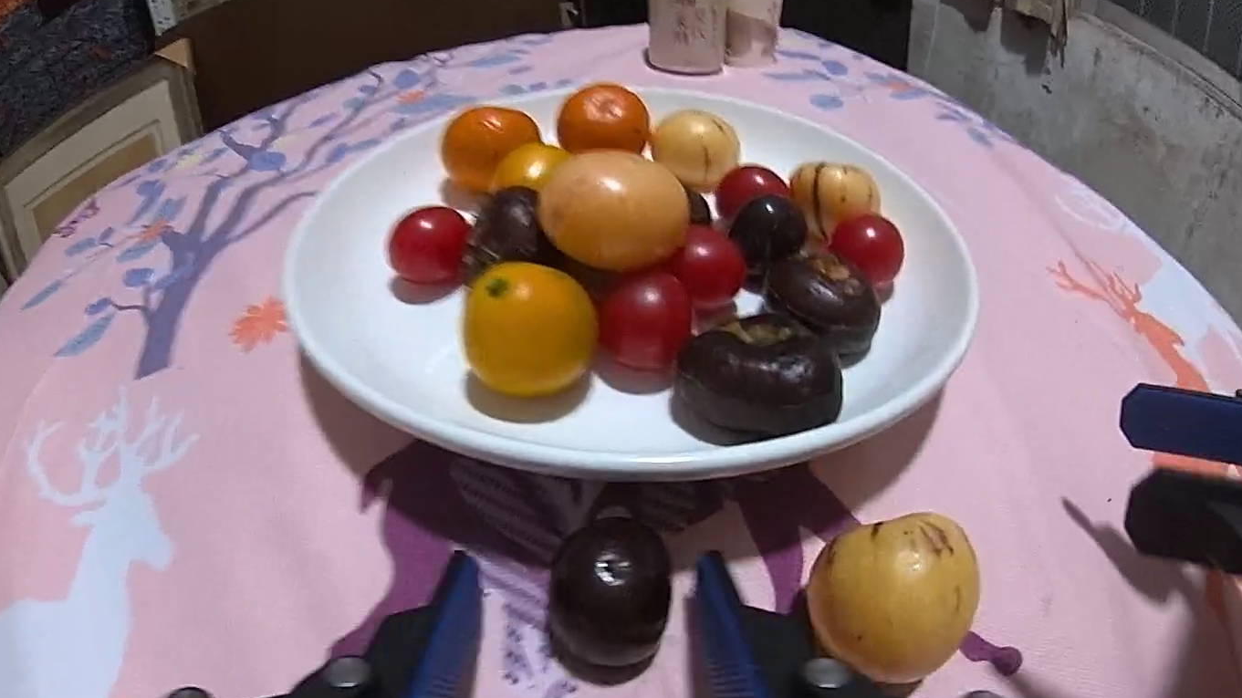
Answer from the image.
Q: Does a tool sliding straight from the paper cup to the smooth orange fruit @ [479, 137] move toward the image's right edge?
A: no
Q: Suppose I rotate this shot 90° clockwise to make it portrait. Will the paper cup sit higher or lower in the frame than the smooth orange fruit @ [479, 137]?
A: lower
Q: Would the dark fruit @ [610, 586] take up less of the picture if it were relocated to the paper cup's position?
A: yes
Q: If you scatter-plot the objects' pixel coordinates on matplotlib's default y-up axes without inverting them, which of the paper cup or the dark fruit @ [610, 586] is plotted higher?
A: the dark fruit
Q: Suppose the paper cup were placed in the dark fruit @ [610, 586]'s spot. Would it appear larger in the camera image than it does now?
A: yes
